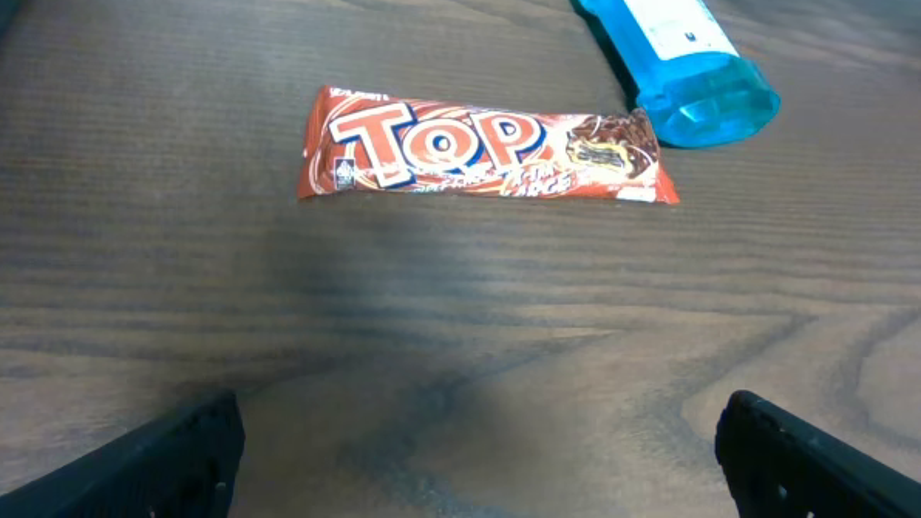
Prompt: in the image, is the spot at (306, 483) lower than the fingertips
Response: Yes

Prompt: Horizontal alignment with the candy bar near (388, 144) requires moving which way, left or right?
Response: Left

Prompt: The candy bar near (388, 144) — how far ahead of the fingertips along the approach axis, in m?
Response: Approx. 0.13 metres

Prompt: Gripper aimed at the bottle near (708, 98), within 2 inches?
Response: No

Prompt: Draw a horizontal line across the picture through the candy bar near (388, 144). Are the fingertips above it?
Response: No

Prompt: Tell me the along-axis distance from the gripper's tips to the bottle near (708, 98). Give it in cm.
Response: Approx. 18 centimetres

